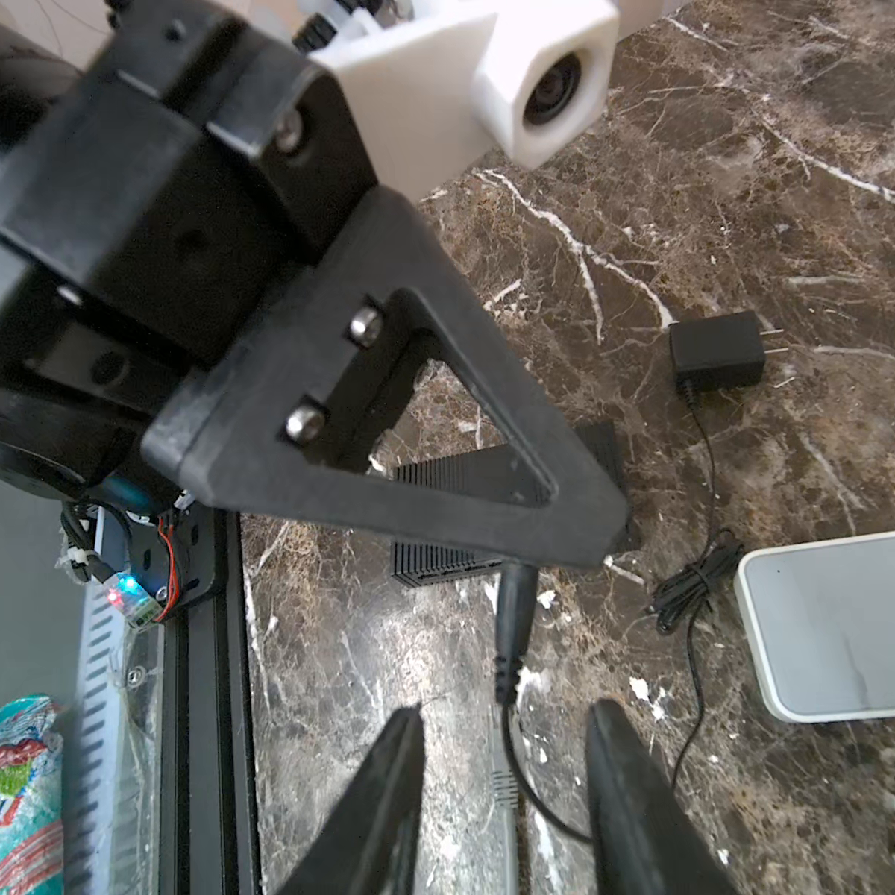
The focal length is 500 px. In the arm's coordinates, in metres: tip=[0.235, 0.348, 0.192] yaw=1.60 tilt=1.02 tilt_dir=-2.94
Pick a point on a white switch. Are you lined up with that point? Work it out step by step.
White switch: pixel (890, 620)
Going straight down, the gripper lands at: (599, 743)
Offset right in the image ~ 0.130 m
Offset up in the image ~ 0.042 m
Image right, in the arm's axes = (cos(yaw), sin(yaw)) = (cos(1.60), sin(1.60)) = (-0.029, 1.000)
Image up, in the arm's axes = (-sin(yaw), cos(yaw)) = (-1.000, -0.029)
Move = offset right * image right + offset up * image up = 0.130 * (-0.029, 1.000) + 0.042 * (-1.000, -0.029) = (-0.046, 0.129) m
New position = tip + move = (0.235, 0.348) + (-0.046, 0.129) = (0.189, 0.477) m
Length of the move = sqrt((-0.046)**2 + 0.129**2) = 0.137 m
Lined up (within 0.02 m)? 0.137 >= 0.02, so no
